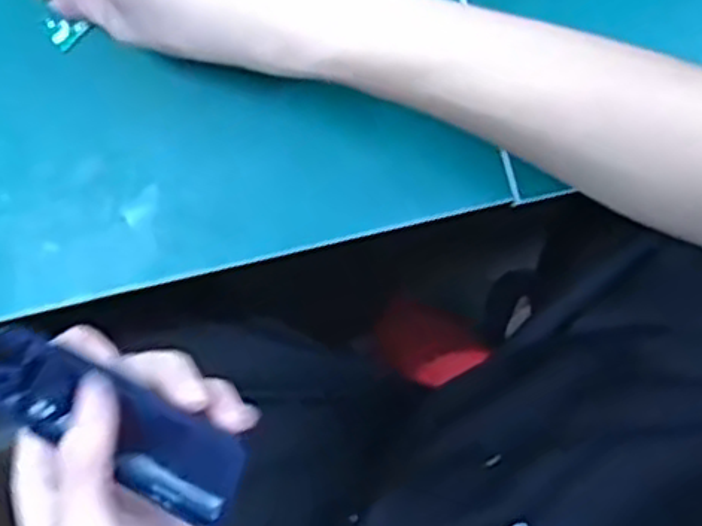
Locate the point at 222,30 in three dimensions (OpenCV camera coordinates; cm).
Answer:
(-4.9, -8.9, 34.7)

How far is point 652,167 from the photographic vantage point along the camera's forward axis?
344 millimetres

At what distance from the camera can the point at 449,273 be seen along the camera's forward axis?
124.2 cm

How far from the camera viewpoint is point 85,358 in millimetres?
345

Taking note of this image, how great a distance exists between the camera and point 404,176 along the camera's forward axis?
0.439 m

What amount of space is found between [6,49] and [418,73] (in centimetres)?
21.9

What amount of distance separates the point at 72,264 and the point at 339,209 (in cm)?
12.6

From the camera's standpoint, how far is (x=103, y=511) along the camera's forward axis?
0.339 m

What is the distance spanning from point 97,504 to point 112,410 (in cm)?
3.2

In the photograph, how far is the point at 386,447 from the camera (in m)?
0.591

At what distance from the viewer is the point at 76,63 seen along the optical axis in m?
0.432

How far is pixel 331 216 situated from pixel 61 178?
0.128 metres

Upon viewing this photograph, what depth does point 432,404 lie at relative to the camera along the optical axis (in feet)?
1.960

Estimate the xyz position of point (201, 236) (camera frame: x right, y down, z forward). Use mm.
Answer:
(-70, -13, 431)

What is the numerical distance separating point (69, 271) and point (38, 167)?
5.3cm

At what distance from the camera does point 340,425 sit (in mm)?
595

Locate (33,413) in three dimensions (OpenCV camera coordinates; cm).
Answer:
(-12.1, 5.6, 36.2)
